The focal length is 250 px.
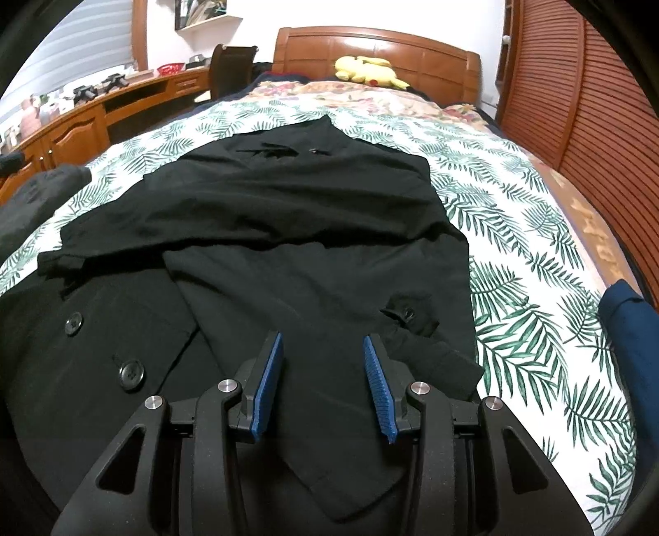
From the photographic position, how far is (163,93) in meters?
1.039

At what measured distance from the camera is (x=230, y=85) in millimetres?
1096

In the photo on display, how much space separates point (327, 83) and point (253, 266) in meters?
1.500

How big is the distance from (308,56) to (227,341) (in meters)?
1.943

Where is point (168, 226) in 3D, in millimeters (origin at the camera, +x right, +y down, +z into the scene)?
(-145, -44, 205)

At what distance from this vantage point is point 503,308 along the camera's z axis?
197 mm

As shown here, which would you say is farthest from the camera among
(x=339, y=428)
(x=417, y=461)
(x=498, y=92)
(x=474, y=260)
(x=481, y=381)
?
(x=498, y=92)

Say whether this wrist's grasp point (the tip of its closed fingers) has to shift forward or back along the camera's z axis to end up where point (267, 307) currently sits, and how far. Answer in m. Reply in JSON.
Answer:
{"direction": "forward", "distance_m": 0.028}

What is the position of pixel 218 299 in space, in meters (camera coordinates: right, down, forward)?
(-0.072, 0.018, 0.165)

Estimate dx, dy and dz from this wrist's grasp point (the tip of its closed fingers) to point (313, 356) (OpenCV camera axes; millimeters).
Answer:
(-6, 8, 1)

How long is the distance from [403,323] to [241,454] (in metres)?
0.119

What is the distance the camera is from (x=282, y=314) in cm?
15.3

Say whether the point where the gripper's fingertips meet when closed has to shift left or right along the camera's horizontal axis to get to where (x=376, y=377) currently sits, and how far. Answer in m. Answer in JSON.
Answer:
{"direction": "right", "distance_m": 0.019}

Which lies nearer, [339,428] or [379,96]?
[339,428]

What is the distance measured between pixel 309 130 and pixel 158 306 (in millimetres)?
438

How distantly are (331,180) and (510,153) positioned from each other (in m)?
0.543

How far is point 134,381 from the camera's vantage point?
11.8 cm

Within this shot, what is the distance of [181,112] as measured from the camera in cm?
123.3

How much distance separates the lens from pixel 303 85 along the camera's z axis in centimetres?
122.6

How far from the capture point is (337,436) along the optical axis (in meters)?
0.100

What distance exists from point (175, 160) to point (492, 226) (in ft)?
1.846

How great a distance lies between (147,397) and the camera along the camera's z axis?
11.4cm

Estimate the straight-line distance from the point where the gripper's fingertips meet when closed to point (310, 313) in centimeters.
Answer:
3.1

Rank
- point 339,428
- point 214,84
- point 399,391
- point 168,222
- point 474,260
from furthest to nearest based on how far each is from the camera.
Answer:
point 214,84
point 474,260
point 168,222
point 339,428
point 399,391

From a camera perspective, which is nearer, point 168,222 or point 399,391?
point 399,391

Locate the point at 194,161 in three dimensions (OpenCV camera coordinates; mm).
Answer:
(-212, -187, 353)

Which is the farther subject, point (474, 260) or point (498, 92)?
point (498, 92)
